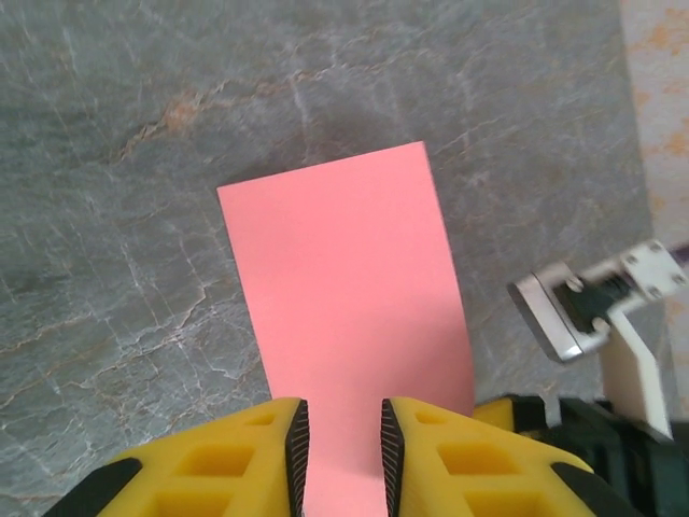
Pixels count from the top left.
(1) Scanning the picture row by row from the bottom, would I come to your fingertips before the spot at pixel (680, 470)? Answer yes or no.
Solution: No
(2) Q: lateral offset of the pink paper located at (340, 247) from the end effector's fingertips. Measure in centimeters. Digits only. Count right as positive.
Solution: -0.2
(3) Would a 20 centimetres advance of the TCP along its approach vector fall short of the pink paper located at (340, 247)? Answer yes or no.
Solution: No
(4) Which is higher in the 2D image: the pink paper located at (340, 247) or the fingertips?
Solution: The pink paper located at (340, 247)
